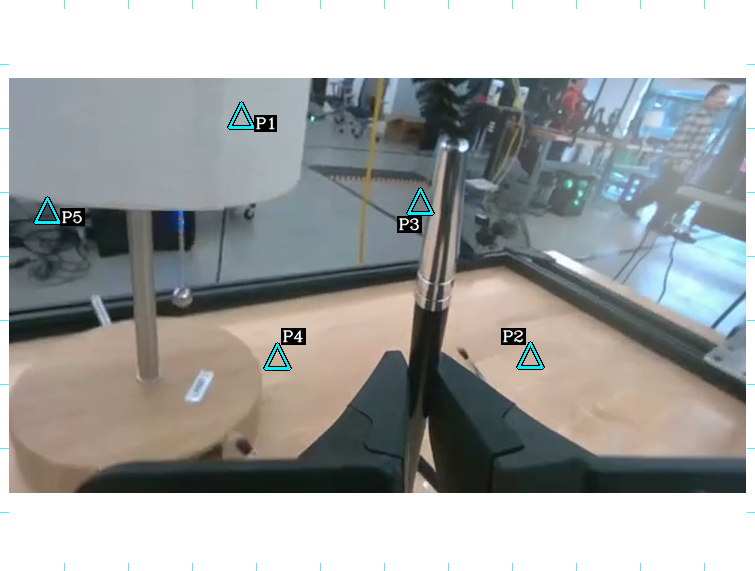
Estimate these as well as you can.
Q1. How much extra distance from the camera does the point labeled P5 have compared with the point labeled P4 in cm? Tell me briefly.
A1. Roughly 213.8 centimetres farther from the camera.

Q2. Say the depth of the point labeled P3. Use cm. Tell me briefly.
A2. Depth: 401.5 centimetres.

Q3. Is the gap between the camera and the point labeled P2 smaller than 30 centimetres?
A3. nope

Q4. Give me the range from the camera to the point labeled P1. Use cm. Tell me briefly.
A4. Roughly 15.1 centimetres from the viewpoint.

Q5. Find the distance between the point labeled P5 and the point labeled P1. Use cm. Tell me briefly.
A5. 306.3 centimetres or so.

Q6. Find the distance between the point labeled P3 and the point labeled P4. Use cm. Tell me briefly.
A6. 378.5 centimetres or so.

